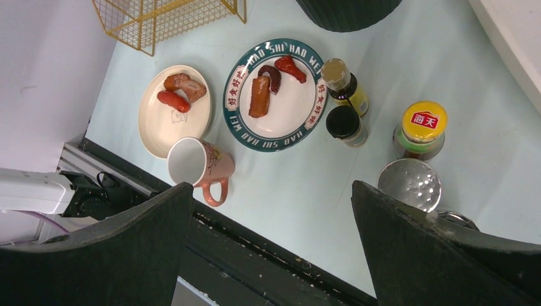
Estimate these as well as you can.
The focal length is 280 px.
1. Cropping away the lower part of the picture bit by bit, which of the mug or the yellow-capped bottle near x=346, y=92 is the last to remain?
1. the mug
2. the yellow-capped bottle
2.
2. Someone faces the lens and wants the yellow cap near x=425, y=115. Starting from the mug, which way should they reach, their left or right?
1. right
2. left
2.
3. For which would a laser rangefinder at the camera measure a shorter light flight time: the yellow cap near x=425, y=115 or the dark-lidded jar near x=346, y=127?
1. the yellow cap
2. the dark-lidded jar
1.
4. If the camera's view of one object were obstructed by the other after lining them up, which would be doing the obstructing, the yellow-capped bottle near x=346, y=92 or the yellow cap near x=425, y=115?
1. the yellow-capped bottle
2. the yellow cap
2.
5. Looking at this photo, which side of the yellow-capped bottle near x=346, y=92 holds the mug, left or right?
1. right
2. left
2.
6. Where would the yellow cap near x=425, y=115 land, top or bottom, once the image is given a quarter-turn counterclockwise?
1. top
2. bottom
1.
